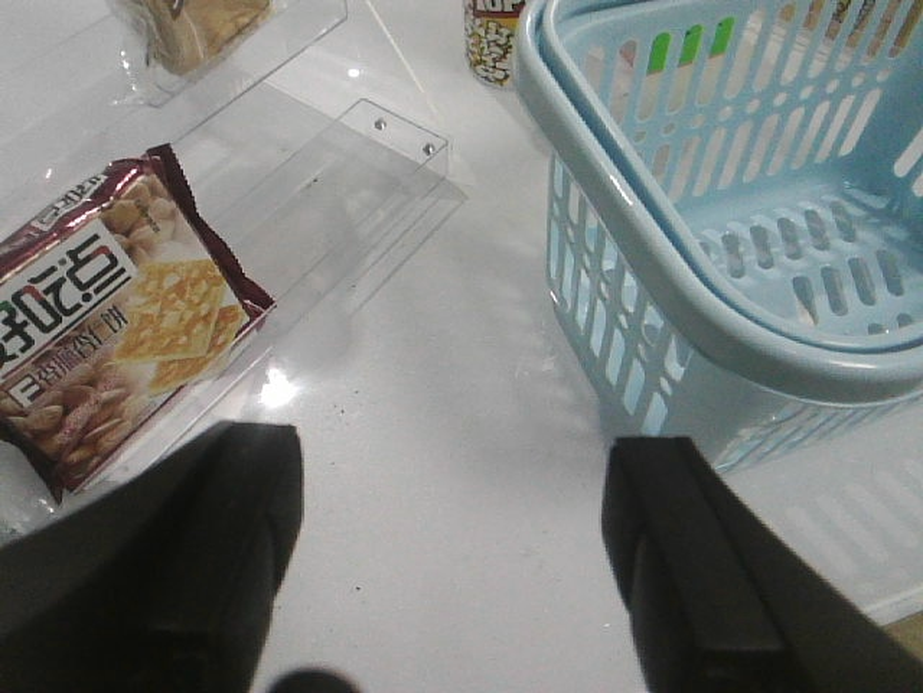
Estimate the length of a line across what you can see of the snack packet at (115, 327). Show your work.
Real size: about 10.9 cm
Endpoints: (32, 220), (168, 396)
Apparent size = sqrt((168 - 32)^2 + (396 - 220)^2) = 222 px
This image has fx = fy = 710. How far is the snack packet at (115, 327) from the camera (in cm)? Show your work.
Depth = focal length * real size / apparent size = 710 * 10.9 / 222 = 34.9 cm
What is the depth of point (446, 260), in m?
0.472
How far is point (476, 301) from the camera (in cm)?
45.4
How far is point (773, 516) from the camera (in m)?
0.375
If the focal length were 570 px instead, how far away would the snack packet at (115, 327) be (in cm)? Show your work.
Depth = focal length * real size / apparent size = 570 * 10.9 / 222 = 28.0 cm
